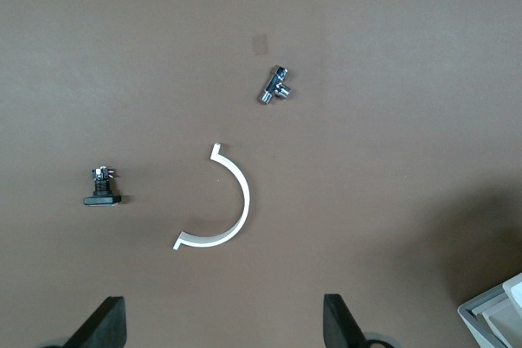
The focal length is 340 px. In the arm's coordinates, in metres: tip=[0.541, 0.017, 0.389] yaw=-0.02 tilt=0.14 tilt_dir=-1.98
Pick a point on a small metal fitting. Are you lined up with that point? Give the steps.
Small metal fitting: at (274, 86)
Where the gripper would land: (253, 162)
Gap right in the picture ≈ 0.034 m
Gap up in the picture ≈ 0.120 m
Picture right, in the arm's axes = (cos(yaw), sin(yaw)) = (cos(-0.02), sin(-0.02)) = (1.000, -0.020)
Picture up, in the arm's axes = (-sin(yaw), cos(yaw)) = (0.020, 1.000)
Move = gap right × picture right + gap up × picture up = 0.034 × (1.000, -0.020) + 0.120 × (0.020, 1.000) = (0.036, 0.119) m
Target = tip + move = (0.541, 0.017) + (0.036, 0.119) = (0.577, 0.136) m
Length of the move = √(0.036² + 0.119²) = 0.124 m
Lined up (within 0.02 m)? 0.124 ≥ 0.02, so no
